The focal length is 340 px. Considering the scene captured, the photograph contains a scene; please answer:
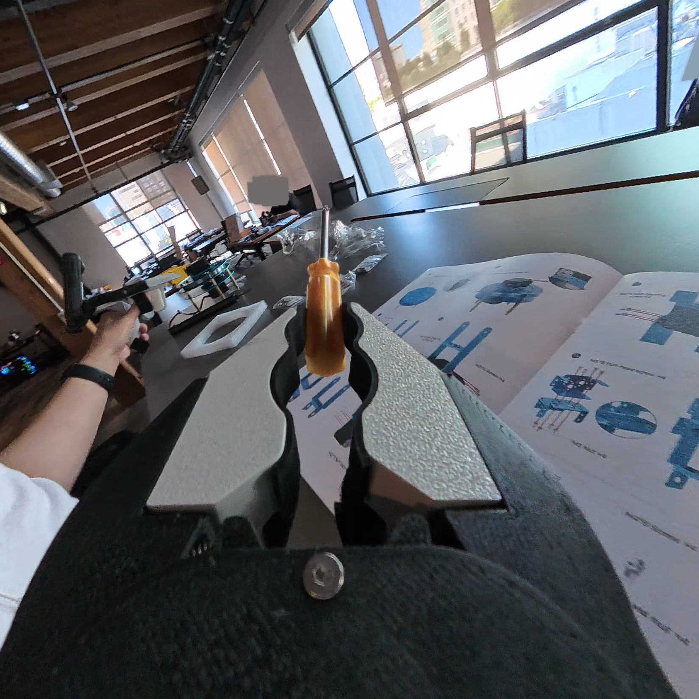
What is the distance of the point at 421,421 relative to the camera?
8.2cm

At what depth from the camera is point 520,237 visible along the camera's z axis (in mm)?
411

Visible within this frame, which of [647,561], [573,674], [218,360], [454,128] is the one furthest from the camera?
[454,128]

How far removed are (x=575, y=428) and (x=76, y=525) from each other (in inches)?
8.62

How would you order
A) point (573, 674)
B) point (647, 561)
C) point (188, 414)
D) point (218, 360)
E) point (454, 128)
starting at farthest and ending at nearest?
1. point (454, 128)
2. point (218, 360)
3. point (647, 561)
4. point (188, 414)
5. point (573, 674)

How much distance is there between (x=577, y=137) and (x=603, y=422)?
13.090 feet

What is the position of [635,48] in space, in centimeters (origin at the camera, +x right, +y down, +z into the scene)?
(206.2, -219.3, 255.1)

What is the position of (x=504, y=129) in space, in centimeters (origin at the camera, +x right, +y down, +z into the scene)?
(109.0, -157.0, 246.0)

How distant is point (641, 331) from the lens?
23.1 cm

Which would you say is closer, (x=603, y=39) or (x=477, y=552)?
(x=477, y=552)

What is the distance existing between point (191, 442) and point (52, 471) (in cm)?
51.4

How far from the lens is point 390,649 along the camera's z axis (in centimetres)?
4.5

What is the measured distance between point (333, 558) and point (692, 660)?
147mm

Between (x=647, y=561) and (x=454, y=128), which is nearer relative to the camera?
(x=647, y=561)

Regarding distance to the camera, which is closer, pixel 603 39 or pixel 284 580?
pixel 284 580

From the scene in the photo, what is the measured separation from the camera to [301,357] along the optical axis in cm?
39.0

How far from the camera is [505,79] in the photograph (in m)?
3.23

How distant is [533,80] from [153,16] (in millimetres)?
3951

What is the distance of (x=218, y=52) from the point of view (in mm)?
4428

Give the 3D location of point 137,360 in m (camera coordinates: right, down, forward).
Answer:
(-2.705, 0.145, 4.164)

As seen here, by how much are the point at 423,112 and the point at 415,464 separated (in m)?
4.92

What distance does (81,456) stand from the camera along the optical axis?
1.547ft

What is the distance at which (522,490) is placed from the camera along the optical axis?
6.9 centimetres
